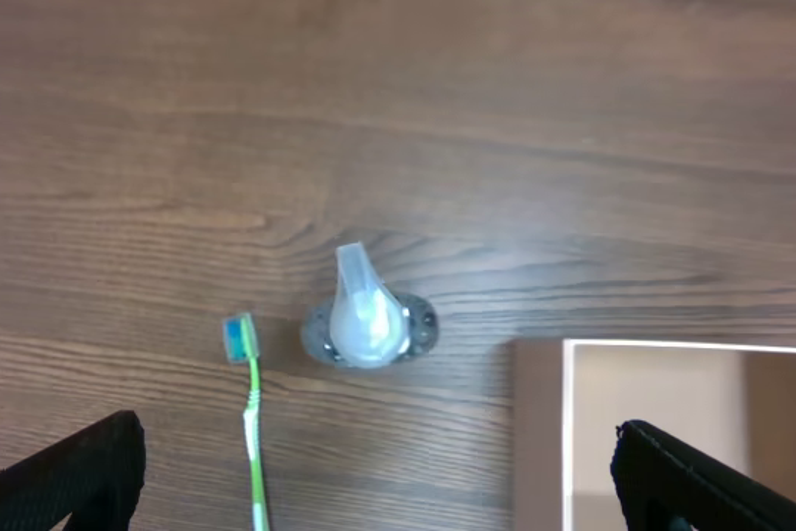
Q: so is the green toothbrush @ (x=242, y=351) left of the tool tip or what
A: Yes.
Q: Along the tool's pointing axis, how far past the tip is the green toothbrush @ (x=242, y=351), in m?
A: About 0.230 m.
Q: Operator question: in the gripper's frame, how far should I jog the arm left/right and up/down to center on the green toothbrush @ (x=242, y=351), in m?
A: 0.108 m to the left, 0.148 m down.
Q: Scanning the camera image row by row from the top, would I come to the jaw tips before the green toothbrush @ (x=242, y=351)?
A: No.
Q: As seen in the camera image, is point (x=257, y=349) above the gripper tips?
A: Yes.
